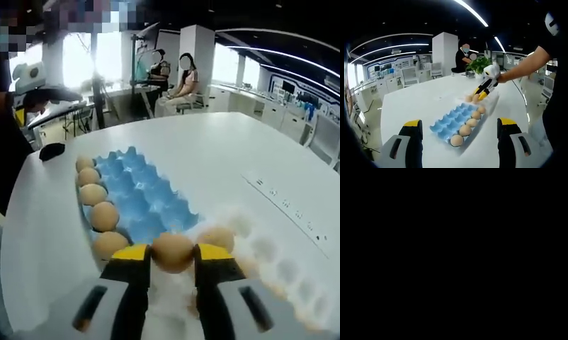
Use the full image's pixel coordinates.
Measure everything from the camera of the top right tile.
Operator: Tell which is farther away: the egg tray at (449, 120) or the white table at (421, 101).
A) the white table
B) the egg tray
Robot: A) the white table
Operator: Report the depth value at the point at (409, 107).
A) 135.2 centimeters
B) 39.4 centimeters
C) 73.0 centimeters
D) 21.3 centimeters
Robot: B) 39.4 centimeters
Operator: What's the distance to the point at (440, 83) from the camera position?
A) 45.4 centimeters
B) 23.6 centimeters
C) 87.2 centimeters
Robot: C) 87.2 centimeters
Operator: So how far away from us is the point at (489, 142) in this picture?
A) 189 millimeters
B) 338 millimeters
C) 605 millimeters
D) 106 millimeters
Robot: A) 189 millimeters
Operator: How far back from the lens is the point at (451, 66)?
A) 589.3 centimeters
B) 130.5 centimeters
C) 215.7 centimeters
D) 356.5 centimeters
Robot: D) 356.5 centimeters
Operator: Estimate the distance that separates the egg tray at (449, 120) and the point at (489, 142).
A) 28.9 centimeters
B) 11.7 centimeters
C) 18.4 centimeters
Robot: C) 18.4 centimeters
